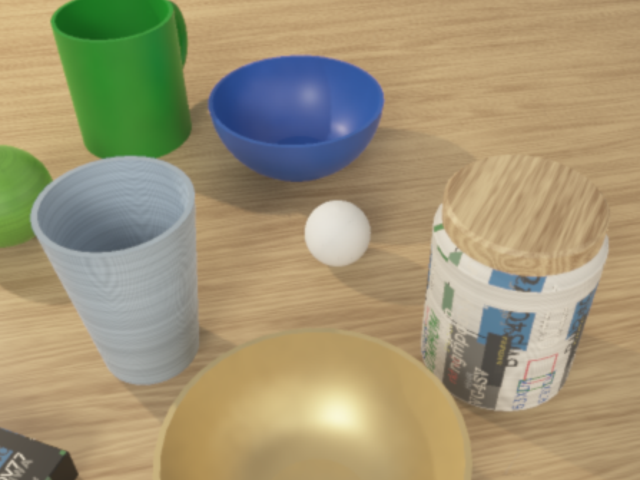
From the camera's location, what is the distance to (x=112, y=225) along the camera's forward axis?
42.1 centimetres

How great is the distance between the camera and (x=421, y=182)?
561 millimetres

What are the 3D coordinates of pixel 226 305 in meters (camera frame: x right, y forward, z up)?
(-0.058, 0.471, -0.041)

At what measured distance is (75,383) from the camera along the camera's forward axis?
428mm

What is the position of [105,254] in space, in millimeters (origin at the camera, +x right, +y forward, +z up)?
(-99, 345, -7)

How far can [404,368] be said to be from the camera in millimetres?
367

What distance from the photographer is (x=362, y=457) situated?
38.1cm

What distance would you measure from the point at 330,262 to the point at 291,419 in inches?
4.75

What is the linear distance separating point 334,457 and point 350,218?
0.15 meters

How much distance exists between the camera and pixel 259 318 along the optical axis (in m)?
0.46

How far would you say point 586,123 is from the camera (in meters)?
0.62

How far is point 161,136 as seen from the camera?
0.58 metres

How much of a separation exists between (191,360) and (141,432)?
51mm

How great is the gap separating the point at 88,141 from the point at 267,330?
241mm

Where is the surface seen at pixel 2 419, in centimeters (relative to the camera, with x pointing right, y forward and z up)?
(-17.4, 41.1, -9.8)

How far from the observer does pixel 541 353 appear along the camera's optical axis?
369mm

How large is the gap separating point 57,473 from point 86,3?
36.9 centimetres
